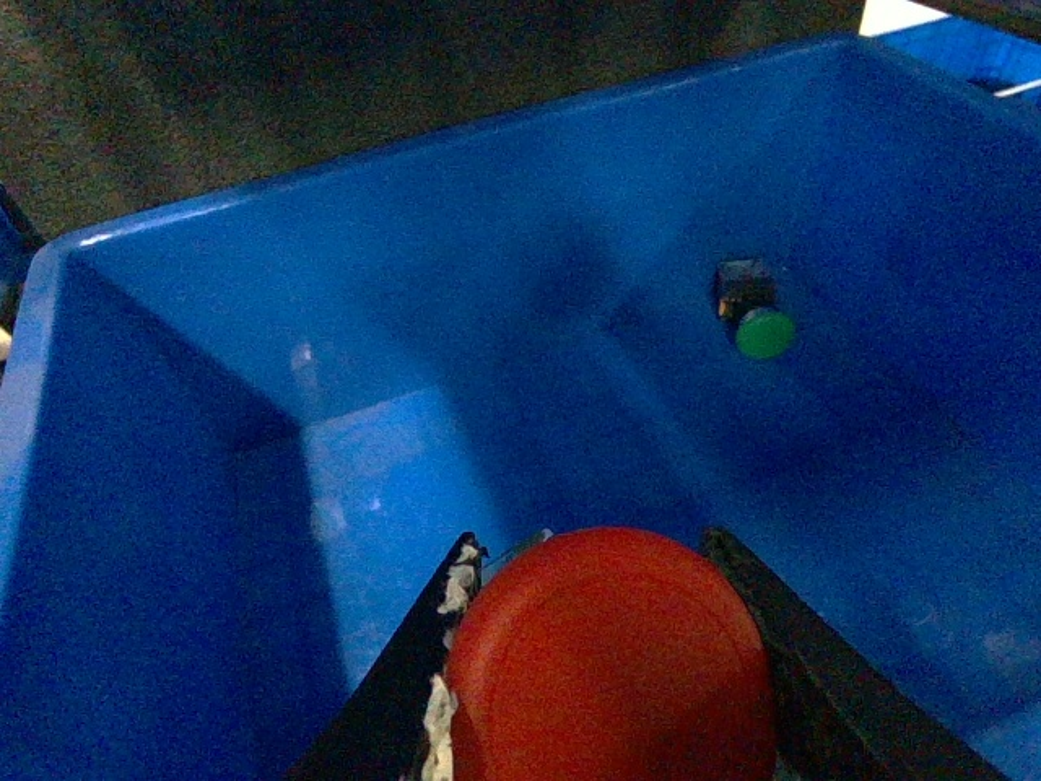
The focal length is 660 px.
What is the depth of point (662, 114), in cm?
35.6
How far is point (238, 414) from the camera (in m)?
0.38
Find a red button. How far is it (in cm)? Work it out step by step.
Position in the image: (610, 661)
Edges: (449, 654), (766, 654)
Apparent size = 766 - 449 = 317 px
Physical size ≈ 3.6 cm
Depth = focal length · physical size / apparent size = 660 · 3.6 / 317 = 7.5 cm
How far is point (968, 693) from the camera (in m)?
0.30
